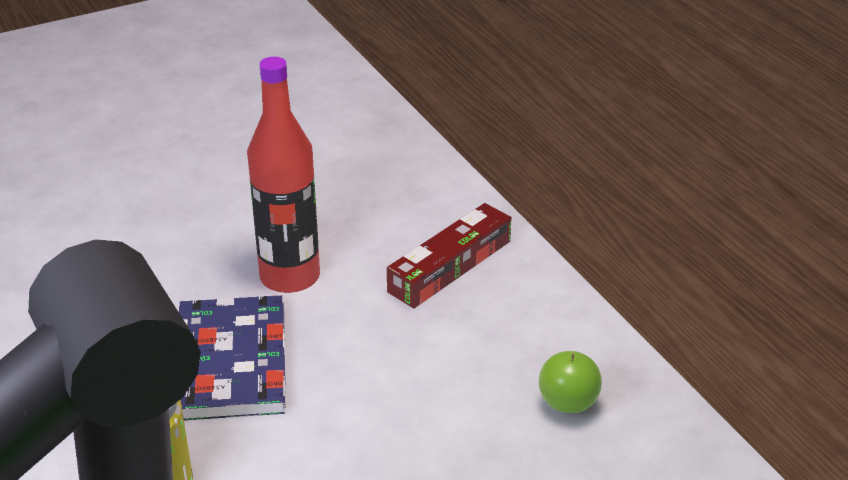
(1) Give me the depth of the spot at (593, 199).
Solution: 3.10 m
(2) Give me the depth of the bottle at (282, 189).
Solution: 1.43 m
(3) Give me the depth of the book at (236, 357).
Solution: 1.41 m
